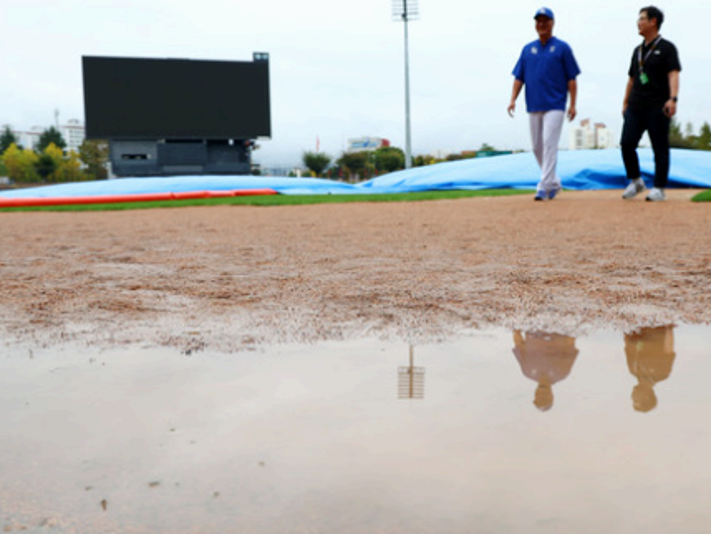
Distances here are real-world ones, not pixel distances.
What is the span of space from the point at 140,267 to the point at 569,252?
1734 mm

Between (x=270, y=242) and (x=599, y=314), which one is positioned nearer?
(x=599, y=314)

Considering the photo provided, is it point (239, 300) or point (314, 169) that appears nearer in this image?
point (239, 300)

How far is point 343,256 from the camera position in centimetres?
324

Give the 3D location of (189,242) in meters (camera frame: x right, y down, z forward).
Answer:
(-0.86, -0.12, 3.98)

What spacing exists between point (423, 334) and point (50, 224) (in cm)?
469

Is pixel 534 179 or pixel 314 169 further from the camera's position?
pixel 314 169

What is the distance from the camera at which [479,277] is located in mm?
2491

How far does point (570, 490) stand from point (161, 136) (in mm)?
30673

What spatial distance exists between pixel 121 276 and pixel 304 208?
4537 millimetres

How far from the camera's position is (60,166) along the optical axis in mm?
61635

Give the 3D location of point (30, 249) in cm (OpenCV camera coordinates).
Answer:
(-159, -8, 376)

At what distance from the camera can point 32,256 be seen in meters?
3.43

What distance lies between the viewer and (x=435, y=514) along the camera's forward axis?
826mm

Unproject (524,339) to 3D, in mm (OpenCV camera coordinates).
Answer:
(355, 151, 1591)

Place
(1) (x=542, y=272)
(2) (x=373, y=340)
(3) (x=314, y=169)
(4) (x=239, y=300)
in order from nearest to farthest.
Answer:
(2) (x=373, y=340) < (4) (x=239, y=300) < (1) (x=542, y=272) < (3) (x=314, y=169)

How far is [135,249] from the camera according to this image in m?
3.65

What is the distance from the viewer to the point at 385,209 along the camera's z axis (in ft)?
21.3

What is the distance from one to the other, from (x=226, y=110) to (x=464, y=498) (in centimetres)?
3114

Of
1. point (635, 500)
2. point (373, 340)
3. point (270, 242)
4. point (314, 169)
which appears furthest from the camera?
point (314, 169)

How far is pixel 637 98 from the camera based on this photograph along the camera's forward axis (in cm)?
620

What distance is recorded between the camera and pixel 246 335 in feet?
5.53

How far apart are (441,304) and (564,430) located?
96cm
